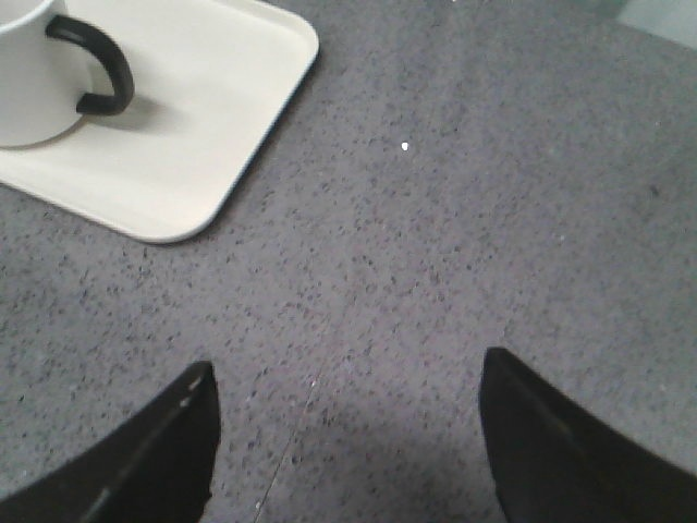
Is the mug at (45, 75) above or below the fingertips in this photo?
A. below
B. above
B
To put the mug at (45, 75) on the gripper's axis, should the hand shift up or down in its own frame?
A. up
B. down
A
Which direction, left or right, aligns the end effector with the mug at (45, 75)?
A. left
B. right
A
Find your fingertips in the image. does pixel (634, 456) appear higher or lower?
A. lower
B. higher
A
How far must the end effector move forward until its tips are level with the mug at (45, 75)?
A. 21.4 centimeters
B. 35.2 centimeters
A
